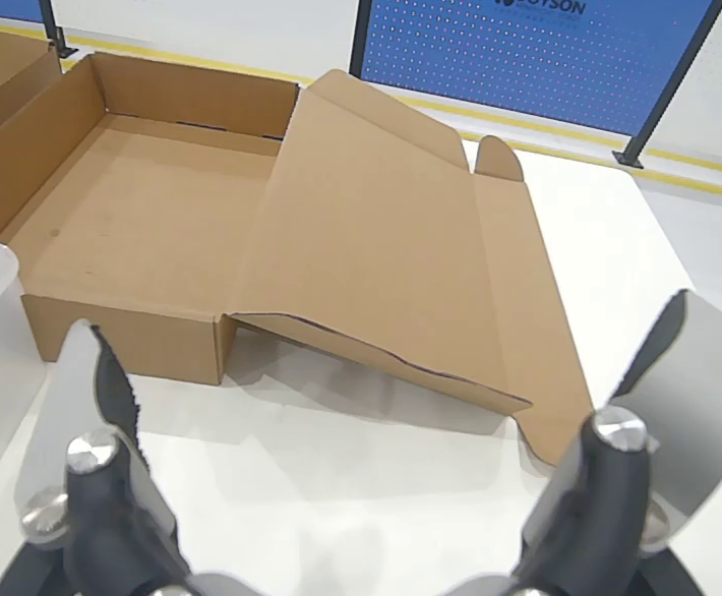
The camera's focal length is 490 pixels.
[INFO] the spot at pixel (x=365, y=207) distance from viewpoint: 399 millimetres
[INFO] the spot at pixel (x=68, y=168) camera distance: 446 millimetres
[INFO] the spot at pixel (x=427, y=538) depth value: 275 millimetres
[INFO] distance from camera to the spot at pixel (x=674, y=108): 2366 millimetres
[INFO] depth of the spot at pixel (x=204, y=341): 286 millimetres
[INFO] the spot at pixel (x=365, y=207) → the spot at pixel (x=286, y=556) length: 259 millimetres
